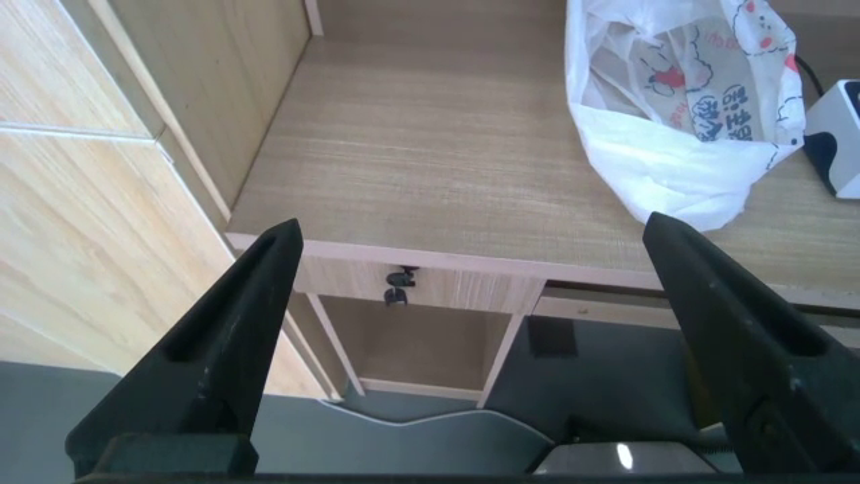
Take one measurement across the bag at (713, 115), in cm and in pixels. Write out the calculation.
Actual size ≈ 22.5 cm
Edge pixels: (571, 115), (805, 115)
Size in pixels = 805 - 571 = 234 px
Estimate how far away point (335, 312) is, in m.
0.694
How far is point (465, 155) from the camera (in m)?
0.475
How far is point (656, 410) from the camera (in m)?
1.018
